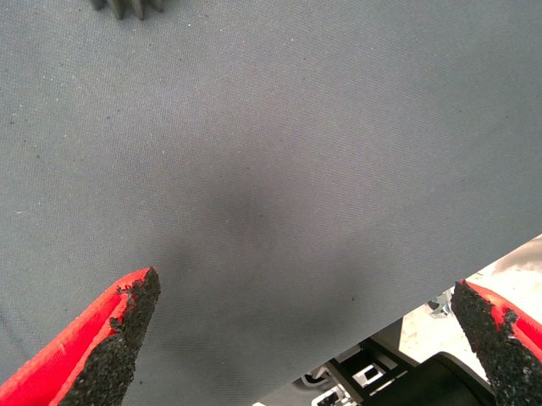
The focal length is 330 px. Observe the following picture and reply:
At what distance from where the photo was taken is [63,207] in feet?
0.430

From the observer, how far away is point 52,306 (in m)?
0.136

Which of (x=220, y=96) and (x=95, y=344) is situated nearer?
(x=95, y=344)

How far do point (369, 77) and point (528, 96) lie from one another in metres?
0.106

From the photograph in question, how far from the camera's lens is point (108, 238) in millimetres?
138

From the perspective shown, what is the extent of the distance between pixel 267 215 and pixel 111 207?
0.067 m

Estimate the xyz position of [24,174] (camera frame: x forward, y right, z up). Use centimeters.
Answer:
(12.6, -9.7, 1.2)

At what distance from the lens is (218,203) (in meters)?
0.149

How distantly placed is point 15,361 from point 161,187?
93 millimetres

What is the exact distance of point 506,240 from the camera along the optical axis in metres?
0.203

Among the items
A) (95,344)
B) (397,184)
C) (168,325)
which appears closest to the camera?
(95,344)

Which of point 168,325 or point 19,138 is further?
point 168,325

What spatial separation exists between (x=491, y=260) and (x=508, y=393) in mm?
151

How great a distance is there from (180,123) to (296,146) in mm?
53

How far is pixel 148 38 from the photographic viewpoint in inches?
5.12

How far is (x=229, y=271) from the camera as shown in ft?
0.508

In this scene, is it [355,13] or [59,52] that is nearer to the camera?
[59,52]

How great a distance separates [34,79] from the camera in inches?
4.79

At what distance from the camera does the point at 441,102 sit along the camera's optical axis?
0.175 m

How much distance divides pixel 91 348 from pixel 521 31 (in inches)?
9.64

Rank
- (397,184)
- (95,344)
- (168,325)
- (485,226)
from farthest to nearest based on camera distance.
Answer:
(485,226) → (397,184) → (168,325) → (95,344)

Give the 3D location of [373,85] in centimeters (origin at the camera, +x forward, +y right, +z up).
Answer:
(16.2, 4.8, 5.9)

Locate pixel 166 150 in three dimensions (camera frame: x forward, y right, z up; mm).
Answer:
(139, -47, 23)
